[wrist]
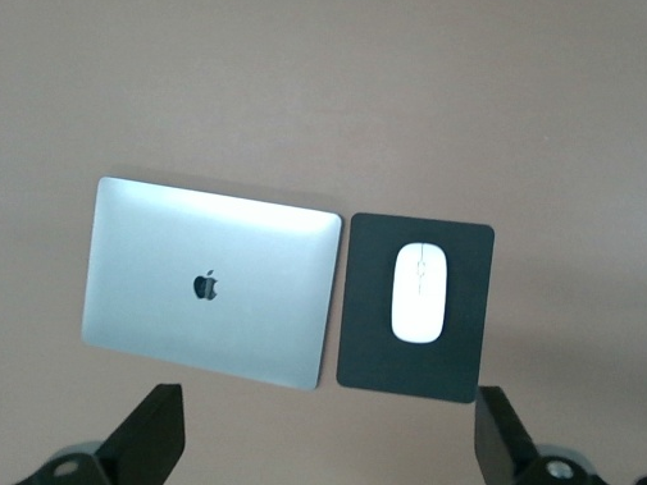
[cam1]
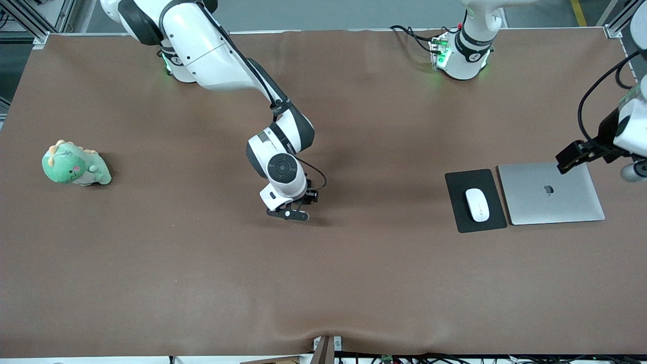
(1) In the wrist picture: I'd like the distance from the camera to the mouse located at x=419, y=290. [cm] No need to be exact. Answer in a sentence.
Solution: Seen from the camera, the mouse located at x=419, y=290 lies at a depth of 55 cm.
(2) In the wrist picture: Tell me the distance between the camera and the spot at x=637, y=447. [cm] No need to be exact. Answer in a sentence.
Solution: The estimated depth of the spot at x=637, y=447 from the camera is 54 cm.
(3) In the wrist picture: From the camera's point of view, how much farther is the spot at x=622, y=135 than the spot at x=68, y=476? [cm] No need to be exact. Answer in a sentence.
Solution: The spot at x=622, y=135 sits deeper in the scene than the spot at x=68, y=476, by 41 cm.
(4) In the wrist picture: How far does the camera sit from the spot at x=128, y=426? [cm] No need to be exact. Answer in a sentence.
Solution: From the lens, the spot at x=128, y=426 is about 13 cm away.
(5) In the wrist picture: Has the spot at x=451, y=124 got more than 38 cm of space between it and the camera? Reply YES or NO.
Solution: YES
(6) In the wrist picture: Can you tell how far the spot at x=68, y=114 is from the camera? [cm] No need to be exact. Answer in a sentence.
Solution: The camera is separated from the spot at x=68, y=114 by 63 cm.
